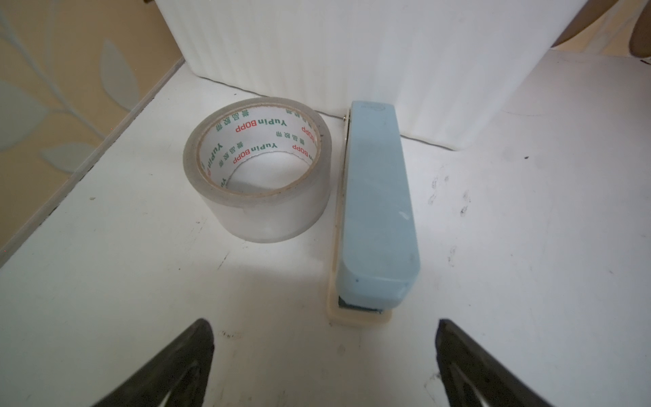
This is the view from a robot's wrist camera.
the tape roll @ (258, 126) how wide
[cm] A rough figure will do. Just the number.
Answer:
9
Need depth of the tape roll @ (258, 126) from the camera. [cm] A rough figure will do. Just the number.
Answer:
18
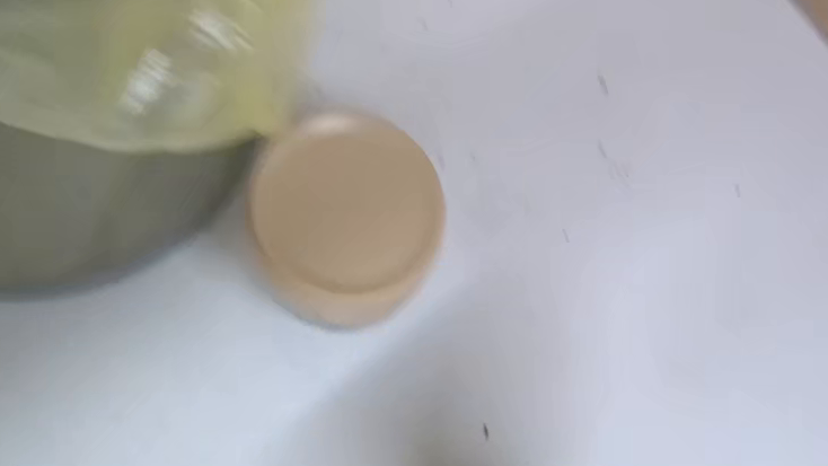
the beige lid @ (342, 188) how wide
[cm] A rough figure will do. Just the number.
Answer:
8
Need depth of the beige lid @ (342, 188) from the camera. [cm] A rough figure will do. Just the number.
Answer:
31
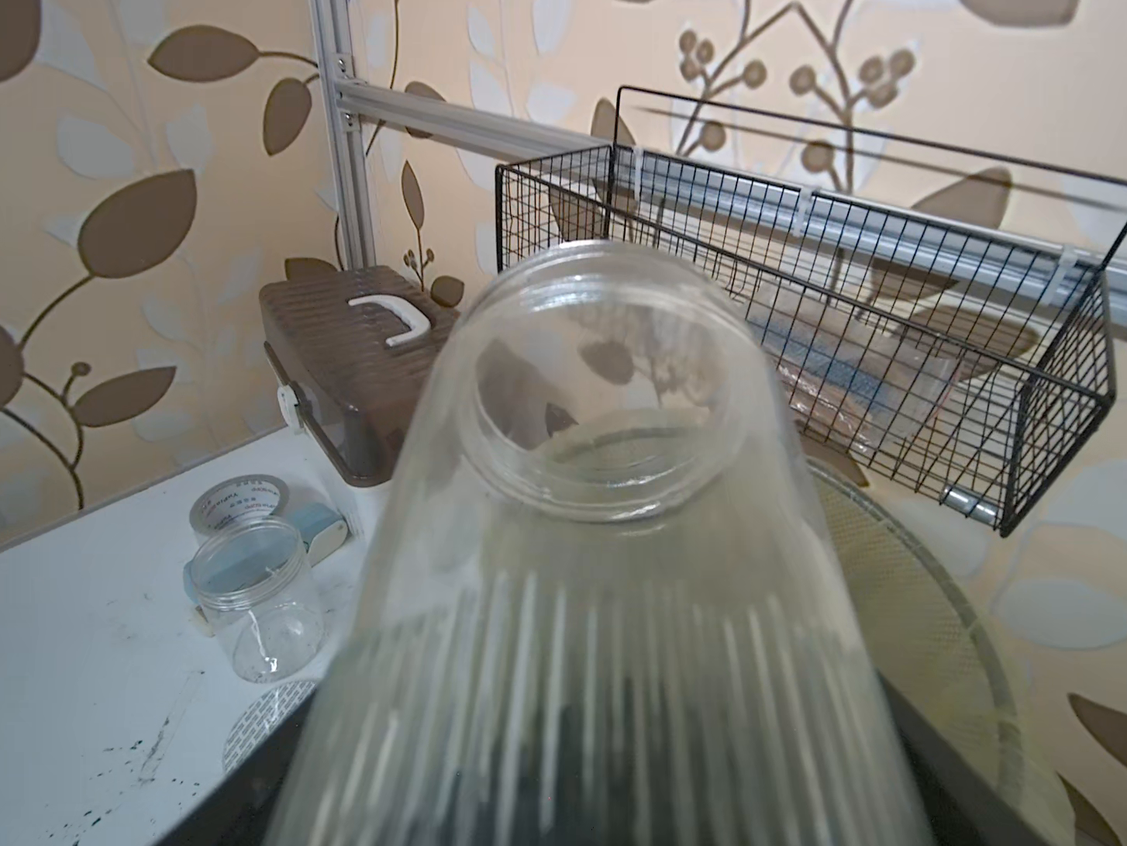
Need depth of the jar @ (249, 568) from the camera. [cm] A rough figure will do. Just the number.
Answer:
49
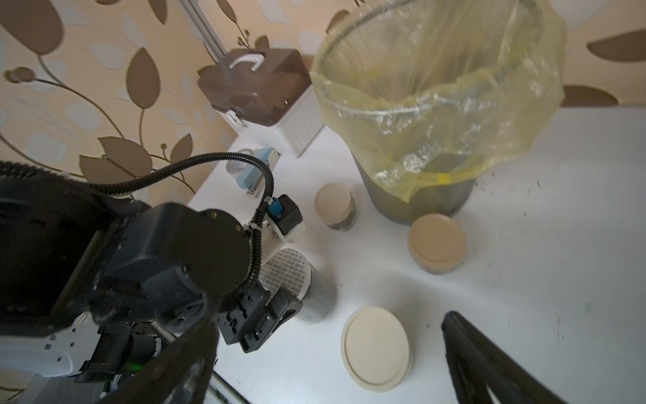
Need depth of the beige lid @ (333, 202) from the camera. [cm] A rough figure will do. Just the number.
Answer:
47
